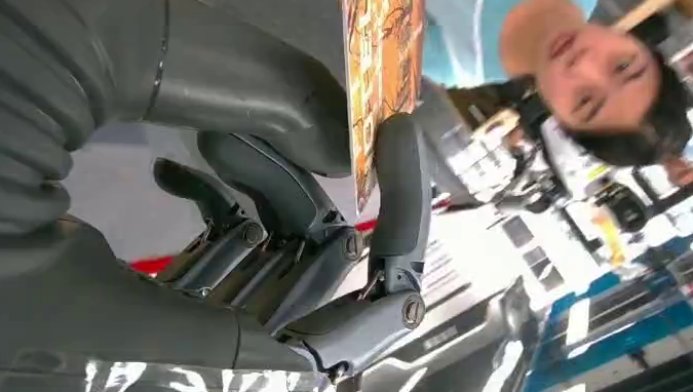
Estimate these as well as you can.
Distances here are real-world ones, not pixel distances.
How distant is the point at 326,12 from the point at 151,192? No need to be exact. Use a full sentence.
Going straight from the point at 151,192 to the point at 326,12 covers 1.4 m.
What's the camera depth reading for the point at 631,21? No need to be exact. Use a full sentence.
Measured from the camera, the point at 631,21 is 2.2 m away.
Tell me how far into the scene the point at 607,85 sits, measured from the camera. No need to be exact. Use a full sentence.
The point at 607,85 has a depth from the camera of 0.6 m.
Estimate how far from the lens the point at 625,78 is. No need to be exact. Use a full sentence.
From the viewpoint of this photo, the point at 625,78 is 0.6 m away.
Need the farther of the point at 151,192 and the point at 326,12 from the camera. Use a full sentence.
Between the point at 326,12 and the point at 151,192, the one that lies farther from the camera is the point at 151,192.
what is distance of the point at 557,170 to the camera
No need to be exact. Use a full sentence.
Measured from the camera, the point at 557,170 is 1.9 m away.
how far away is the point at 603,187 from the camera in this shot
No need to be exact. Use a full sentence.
The point at 603,187 is at a depth of 1.8 m.
